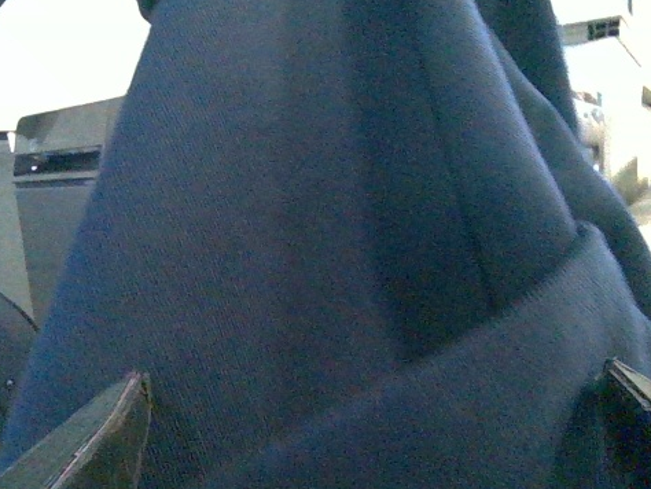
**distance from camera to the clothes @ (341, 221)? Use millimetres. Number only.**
116

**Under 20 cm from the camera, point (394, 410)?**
Yes.

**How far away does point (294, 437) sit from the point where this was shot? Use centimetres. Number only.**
9.1

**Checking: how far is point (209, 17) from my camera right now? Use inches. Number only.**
4.9

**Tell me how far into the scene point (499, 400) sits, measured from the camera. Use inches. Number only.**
3.5

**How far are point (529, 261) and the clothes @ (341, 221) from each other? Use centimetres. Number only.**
3.8

